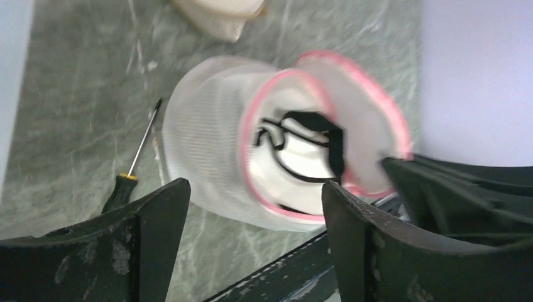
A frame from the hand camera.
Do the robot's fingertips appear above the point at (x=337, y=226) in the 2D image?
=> Yes.
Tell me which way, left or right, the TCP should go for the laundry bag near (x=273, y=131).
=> Right.
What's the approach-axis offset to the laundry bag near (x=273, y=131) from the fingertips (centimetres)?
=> Around 9.6 cm.
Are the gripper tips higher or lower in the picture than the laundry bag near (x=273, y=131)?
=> Lower.
